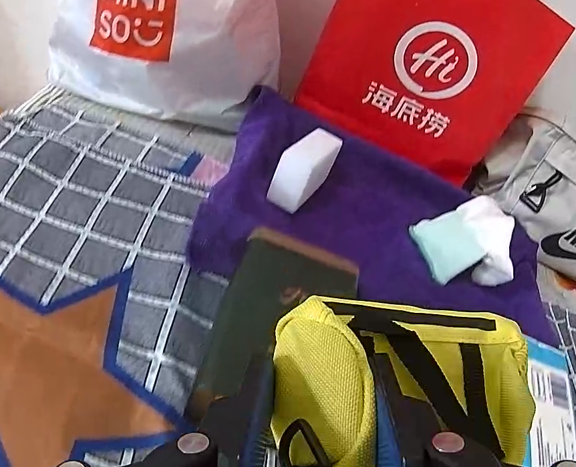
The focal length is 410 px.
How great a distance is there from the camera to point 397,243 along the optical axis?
0.402m

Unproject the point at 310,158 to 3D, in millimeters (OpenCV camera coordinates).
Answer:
(19, -65, 354)

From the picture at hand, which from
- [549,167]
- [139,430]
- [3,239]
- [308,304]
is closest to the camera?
[308,304]

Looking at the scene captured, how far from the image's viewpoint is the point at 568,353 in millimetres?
391

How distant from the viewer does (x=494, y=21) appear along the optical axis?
329 millimetres

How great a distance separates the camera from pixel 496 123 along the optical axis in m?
0.407

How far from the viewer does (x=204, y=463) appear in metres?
0.072

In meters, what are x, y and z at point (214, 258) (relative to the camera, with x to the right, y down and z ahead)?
(-0.053, 0.018, 0.293)

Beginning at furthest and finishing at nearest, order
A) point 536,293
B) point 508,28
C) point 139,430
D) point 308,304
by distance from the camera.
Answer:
1. point 536,293
2. point 508,28
3. point 139,430
4. point 308,304

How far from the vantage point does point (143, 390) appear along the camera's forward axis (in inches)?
9.09

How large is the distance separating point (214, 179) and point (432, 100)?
24.1 cm

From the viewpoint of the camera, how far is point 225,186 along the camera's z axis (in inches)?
12.78

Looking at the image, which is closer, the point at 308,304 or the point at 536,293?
the point at 308,304

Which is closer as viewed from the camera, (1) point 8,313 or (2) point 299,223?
(1) point 8,313

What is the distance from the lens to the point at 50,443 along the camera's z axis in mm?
186

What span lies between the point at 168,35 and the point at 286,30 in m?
0.208

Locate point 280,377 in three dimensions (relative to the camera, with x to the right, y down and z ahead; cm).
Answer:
(-0.3, 4.2, 11.4)

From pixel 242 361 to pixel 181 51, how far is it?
0.262 meters

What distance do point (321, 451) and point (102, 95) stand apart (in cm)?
40.6

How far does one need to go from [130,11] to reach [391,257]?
328 mm

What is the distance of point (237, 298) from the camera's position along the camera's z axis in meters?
0.231

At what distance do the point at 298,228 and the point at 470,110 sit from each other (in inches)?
9.18

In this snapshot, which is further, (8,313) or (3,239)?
(3,239)
